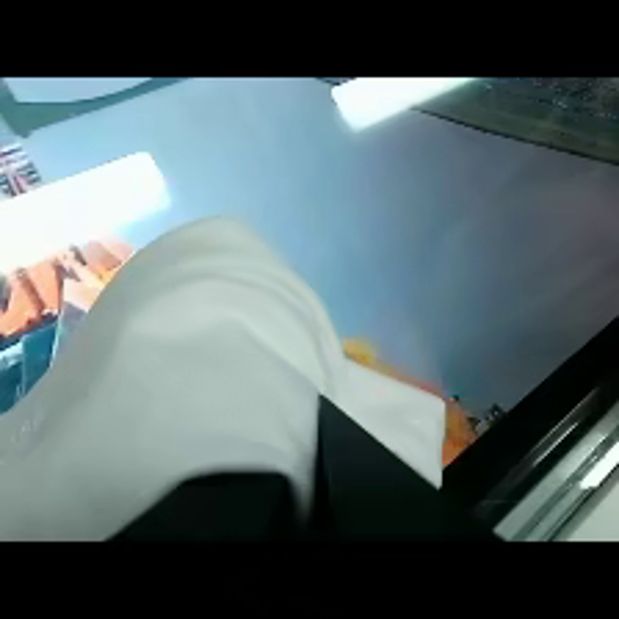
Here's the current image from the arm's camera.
lens-to-point at (92, 211) distance = 41.6 cm
range to the point at (111, 178) = 42.8 cm
range to the point at (53, 266) = 39.7 cm
estimated 3D distance, the point at (111, 178) to the point at (225, 164) = 8.1 cm
measured depth of the point at (310, 153) = 49.7 cm
the point at (363, 332) range from camera = 47.7 cm
depth to the point at (473, 330) = 51.7 cm
